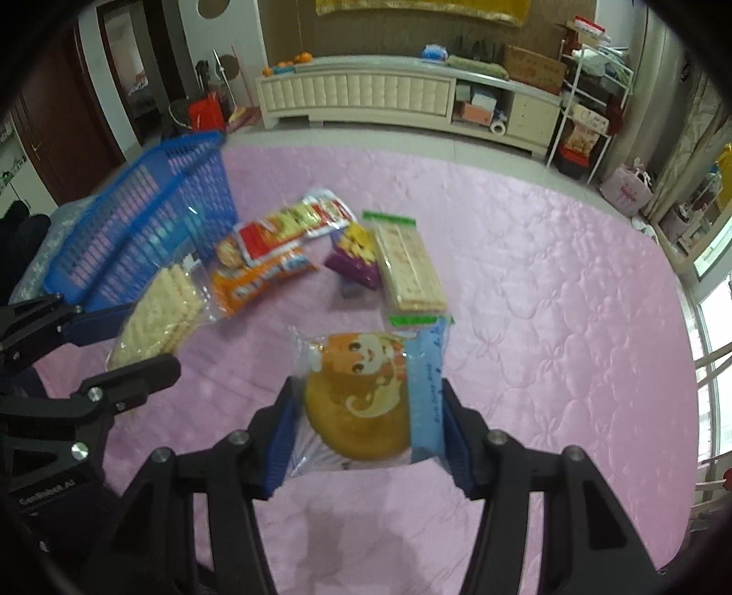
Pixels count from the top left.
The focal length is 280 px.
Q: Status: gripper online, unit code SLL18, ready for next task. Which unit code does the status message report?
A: The status message reports unit code SLL18.
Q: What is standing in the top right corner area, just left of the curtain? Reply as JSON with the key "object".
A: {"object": "white shelf rack loaded with assorted items"}
Q: Can you tell if the green-edged cracker pack near (410, 269) is more than 4 inches away from the camera?
A: Yes.
Q: Say the depth of the purple pack near (354, 256).
A: Around 10.1 inches.
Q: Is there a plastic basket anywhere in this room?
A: Yes, there is a blue plastic basket on the left.
Q: Could you estimate how far the spot at pixel (592, 308) is from the camera?
A: Depth: 10.0 inches.
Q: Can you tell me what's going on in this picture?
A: A black gripper holds a wrapped snack above a pink quilted surface scattered with other packaged snacks, with a blue basket to the left and a living room behind.
